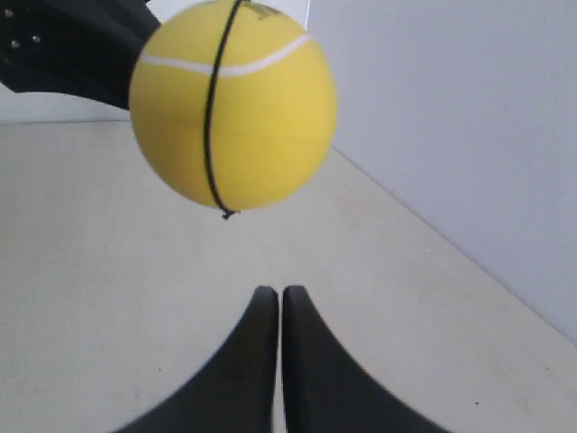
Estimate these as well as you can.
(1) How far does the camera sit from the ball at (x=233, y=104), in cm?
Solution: About 10.8 centimeters.
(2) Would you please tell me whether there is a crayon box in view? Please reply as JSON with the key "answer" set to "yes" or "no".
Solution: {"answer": "no"}
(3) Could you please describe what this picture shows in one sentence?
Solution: A yellow ball with a white curved line and a dark band across it is seen up close above a plain pale surface, with a dark object behind it at the upper left and two dark gripper fingers at the bottom.
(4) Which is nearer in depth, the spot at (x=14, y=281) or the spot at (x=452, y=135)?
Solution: The spot at (x=14, y=281).
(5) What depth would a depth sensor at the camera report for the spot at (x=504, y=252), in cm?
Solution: About 47.6 centimeters.
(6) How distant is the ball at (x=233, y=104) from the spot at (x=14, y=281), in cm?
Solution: About 38.5 centimeters.
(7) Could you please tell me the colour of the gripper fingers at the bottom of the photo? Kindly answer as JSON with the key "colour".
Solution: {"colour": "black"}
